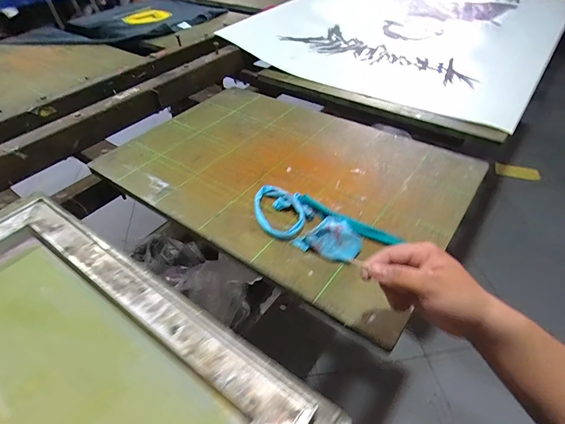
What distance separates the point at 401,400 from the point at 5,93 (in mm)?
1455

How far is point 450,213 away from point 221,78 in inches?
29.58

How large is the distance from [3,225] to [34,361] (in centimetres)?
20.5

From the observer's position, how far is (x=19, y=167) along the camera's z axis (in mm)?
612

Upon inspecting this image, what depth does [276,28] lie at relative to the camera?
1.180 meters

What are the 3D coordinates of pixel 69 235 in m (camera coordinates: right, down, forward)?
(-0.276, 0.030, 0.454)

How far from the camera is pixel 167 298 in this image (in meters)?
0.390

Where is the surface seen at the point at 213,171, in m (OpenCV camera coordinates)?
(-0.123, -0.073, 0.625)

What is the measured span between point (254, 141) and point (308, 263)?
12.24 inches

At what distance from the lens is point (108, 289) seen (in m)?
0.399

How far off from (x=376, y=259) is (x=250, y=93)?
60.9 centimetres

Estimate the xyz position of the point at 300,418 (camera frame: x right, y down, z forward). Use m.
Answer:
(0.015, 0.179, 0.304)

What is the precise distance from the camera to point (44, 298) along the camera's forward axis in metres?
0.411

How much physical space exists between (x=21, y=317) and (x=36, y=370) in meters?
0.069

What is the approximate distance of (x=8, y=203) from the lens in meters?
0.589

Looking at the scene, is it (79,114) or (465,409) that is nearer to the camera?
(79,114)

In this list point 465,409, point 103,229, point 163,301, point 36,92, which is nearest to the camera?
point 163,301

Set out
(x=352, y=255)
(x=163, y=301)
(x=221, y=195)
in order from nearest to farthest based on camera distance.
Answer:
1. (x=163, y=301)
2. (x=352, y=255)
3. (x=221, y=195)

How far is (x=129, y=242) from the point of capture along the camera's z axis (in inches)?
51.47

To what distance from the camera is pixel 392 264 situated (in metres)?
0.320

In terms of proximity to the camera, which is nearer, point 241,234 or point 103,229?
point 241,234

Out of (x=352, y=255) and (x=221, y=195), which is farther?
(x=221, y=195)

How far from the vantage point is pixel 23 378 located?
0.356 meters
